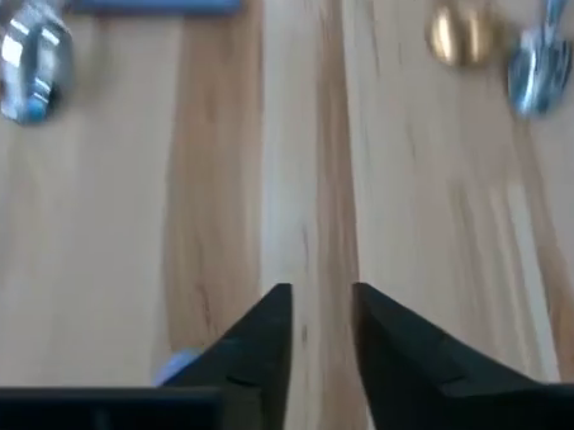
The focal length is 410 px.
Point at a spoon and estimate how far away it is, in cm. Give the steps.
Position in the image: (540, 64)
Edges: (510, 58), (570, 58)
Size in pixels = 570 - 510 = 60 px
Real size ≈ 3.2 cm
Distance from the camera = focal length * real size / size in pixels = 410 * 3.2 / 60 = 21.9 cm
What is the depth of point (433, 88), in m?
0.218
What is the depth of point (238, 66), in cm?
21.2
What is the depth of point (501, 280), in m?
0.188
